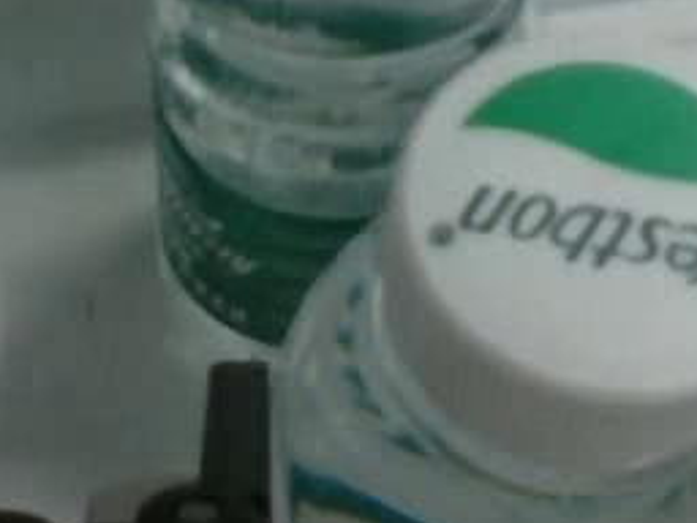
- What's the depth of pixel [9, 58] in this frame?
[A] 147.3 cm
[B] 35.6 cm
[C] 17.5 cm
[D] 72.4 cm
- B
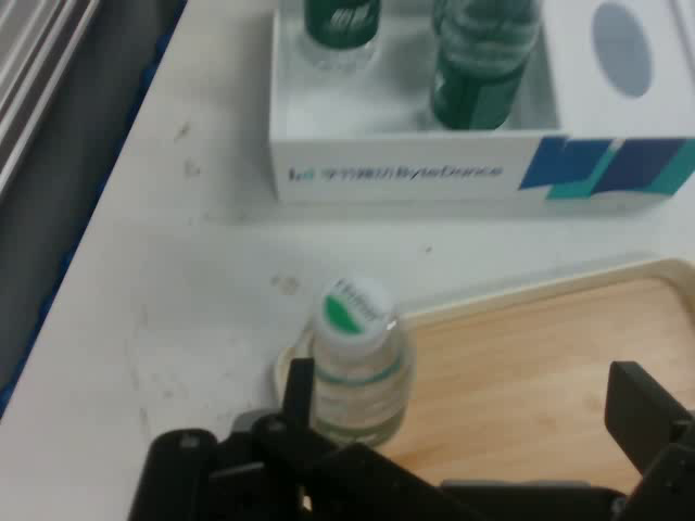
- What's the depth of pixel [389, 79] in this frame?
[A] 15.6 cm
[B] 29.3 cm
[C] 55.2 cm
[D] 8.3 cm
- C
